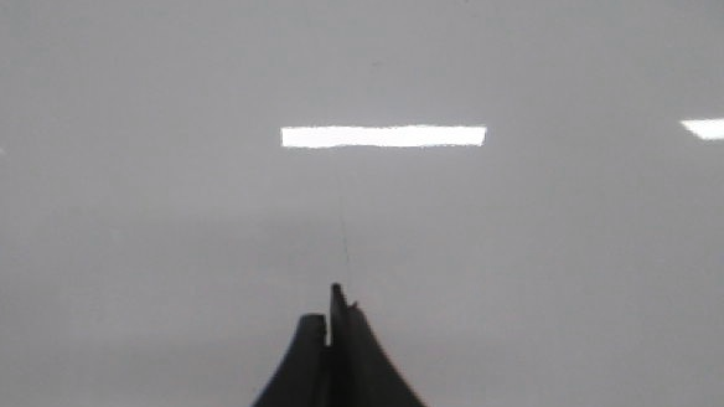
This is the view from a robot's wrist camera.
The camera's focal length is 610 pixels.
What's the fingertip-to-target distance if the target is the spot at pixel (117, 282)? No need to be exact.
approx. 22 cm
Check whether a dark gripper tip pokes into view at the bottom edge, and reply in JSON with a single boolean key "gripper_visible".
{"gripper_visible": true}
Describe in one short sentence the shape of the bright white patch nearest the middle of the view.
It is a long, thin horizontal rectangle.
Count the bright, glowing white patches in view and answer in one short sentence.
There are two bright white patches.
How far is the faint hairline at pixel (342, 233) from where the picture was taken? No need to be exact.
approx. 30 cm
